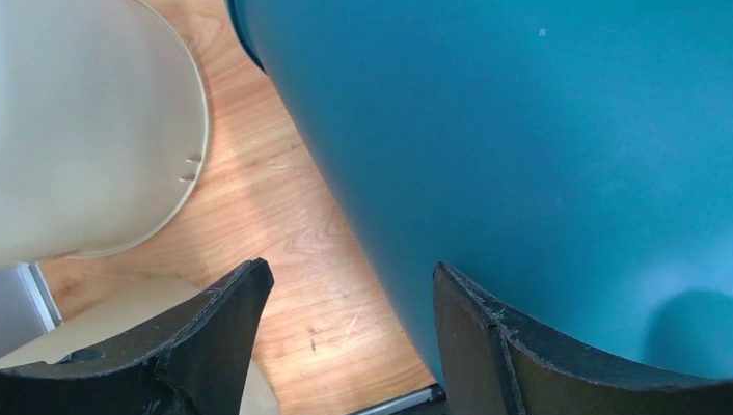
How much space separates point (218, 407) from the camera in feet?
0.321

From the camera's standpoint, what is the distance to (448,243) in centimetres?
15.2

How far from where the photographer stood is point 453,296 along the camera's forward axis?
0.121m

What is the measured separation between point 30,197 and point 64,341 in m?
0.101

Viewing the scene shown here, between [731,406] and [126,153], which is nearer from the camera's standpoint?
[731,406]

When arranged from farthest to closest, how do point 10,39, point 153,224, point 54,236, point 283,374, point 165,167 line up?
point 283,374, point 153,224, point 165,167, point 54,236, point 10,39

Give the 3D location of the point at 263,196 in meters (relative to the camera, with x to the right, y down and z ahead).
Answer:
(-0.094, -0.010, 0.403)

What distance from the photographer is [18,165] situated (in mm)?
197

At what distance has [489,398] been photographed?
3.59 inches

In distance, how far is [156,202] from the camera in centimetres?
34.9

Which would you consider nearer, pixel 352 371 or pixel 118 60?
pixel 118 60

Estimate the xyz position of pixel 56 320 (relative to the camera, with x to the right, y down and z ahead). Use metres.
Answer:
(-0.293, 0.106, 0.407)

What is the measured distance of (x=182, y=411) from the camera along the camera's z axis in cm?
7.6

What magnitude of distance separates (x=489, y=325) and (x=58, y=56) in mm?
231

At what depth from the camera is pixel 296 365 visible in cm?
41.3

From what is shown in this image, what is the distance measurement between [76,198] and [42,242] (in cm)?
3.4

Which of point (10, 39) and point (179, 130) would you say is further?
point (179, 130)

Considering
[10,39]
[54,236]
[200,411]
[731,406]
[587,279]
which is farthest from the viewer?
[54,236]

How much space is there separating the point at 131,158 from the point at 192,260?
5.67 inches

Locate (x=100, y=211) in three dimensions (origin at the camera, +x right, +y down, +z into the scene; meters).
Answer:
(-0.170, 0.002, 0.278)

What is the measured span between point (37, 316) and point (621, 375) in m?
0.494

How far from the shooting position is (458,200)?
0.147m

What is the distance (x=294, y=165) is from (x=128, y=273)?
18.4cm
